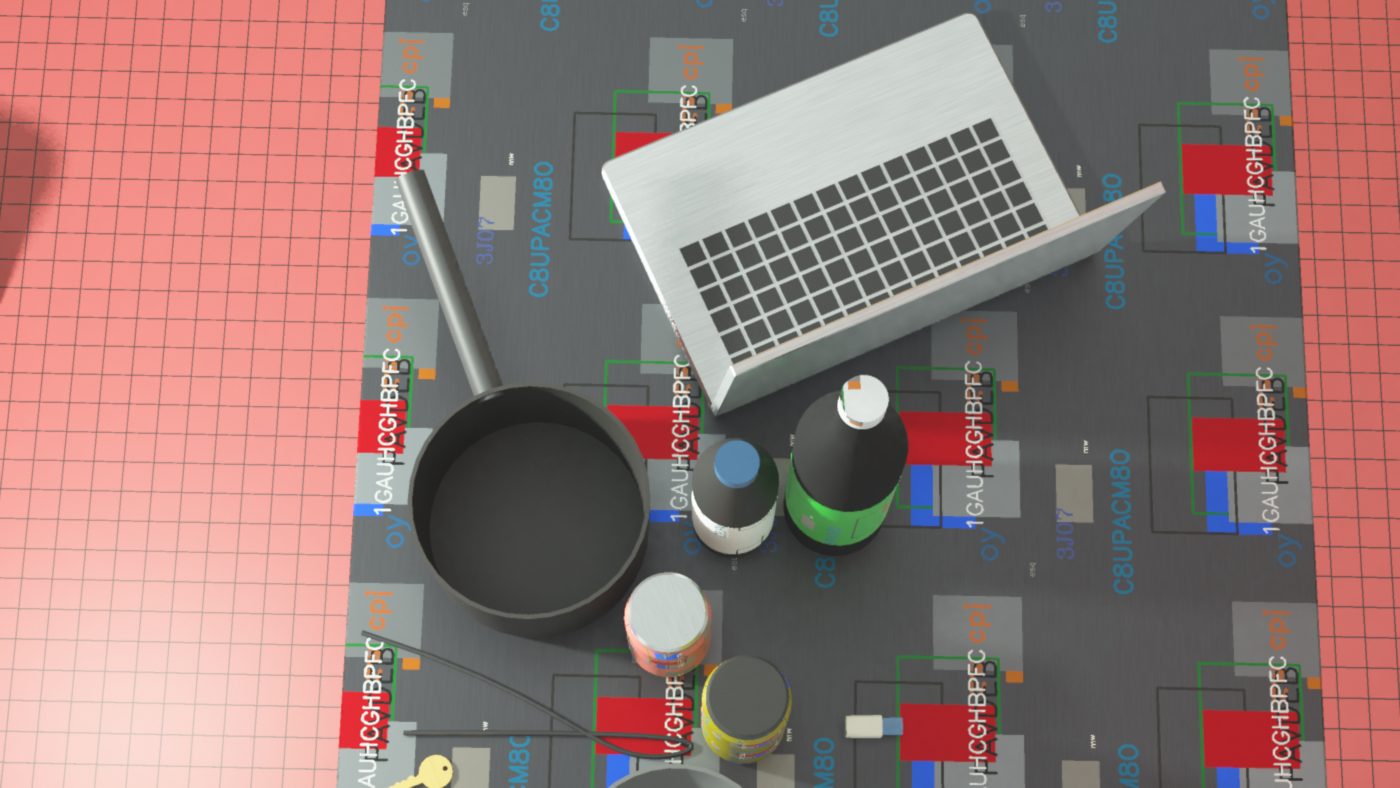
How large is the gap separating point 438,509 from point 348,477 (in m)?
0.933

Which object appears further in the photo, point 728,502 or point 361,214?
point 361,214

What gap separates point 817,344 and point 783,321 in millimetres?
187

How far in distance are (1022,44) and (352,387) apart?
1.090 metres

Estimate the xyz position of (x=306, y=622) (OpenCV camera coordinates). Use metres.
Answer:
(-0.438, 0.255, 2.571)

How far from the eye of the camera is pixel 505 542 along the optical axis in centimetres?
170.0

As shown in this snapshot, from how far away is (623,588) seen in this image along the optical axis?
1.659 m

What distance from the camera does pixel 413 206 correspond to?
5.402ft

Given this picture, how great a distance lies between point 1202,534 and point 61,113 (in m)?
1.585

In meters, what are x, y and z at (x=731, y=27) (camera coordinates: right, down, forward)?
(0.025, -0.288, 1.815)

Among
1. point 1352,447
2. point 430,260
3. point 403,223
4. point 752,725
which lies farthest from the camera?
point 1352,447

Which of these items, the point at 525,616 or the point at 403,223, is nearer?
the point at 525,616

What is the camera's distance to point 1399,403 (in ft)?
8.677

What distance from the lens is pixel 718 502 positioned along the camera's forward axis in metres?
1.573

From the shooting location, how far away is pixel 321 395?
8.666ft

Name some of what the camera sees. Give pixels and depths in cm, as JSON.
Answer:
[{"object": "jar", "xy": [745, 709], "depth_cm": 153.5}, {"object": "laptop", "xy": [851, 212], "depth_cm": 176.1}]

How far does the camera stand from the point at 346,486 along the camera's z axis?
8.573 ft

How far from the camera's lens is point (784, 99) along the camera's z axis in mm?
1786
